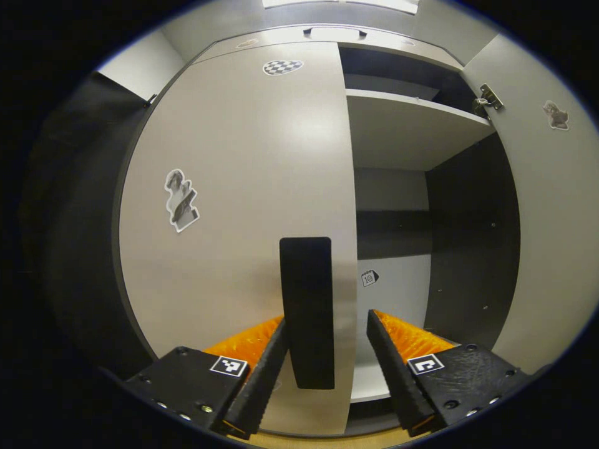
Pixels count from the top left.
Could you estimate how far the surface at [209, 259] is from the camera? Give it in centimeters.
Around 14.5 centimeters.
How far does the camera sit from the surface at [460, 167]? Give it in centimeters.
About 26.9 centimeters.
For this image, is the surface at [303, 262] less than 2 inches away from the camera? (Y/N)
N
